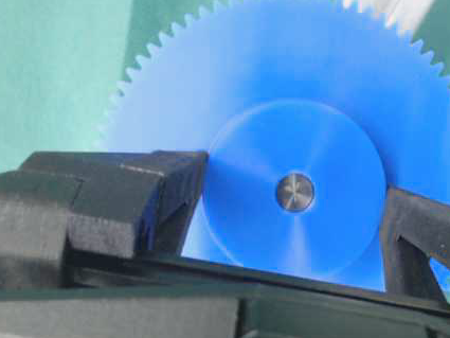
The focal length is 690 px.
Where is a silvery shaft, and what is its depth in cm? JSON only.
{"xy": [295, 194], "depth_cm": 19.6}
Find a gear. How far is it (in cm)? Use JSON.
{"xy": [291, 138], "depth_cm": 19.3}
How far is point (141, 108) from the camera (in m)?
0.194
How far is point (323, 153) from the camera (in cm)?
19.4
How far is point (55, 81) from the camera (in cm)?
23.8
